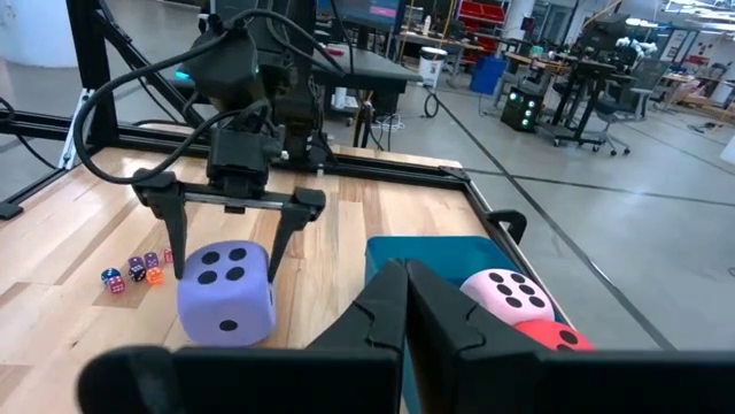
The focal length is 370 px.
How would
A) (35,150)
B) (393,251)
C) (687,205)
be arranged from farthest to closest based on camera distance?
(687,205) > (35,150) > (393,251)

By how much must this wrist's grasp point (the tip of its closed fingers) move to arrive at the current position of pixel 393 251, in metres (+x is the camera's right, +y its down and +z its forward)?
(0.023, 0.038, 0.383)

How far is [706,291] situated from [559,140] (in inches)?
101.01

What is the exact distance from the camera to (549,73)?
4.501 m

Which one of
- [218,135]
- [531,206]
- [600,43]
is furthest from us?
[600,43]

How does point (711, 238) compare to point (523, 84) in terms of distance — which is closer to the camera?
point (711, 238)

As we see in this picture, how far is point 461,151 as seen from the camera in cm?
360.4

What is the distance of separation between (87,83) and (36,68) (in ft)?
13.068

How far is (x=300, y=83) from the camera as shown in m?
0.668

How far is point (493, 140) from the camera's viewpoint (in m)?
4.083

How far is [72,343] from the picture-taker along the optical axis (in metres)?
0.351

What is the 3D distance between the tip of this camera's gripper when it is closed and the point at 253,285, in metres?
0.272

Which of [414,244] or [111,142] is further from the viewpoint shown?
[111,142]

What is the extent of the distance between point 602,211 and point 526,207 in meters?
0.703

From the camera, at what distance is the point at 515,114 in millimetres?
4595

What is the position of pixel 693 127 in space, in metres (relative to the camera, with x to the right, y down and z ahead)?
(4.876, -1.214, 5.544)

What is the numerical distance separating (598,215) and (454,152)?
1.317 meters

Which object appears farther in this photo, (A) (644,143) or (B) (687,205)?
(A) (644,143)

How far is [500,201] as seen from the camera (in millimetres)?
2775

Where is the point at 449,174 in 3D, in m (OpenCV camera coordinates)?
(0.185, -0.077, 0.843)

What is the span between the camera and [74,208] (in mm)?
528

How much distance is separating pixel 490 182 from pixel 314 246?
276.2 centimetres

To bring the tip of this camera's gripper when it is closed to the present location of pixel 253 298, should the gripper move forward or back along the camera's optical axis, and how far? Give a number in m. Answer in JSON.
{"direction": "forward", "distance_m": 0.238}

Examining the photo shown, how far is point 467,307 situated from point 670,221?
378.8cm

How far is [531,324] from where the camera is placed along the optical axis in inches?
14.32

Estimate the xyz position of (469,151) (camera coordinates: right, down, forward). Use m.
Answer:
(0.990, -0.556, 3.644)

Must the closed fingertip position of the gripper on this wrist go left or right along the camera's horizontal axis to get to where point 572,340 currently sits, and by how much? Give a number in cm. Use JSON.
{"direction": "right", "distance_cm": 18.4}
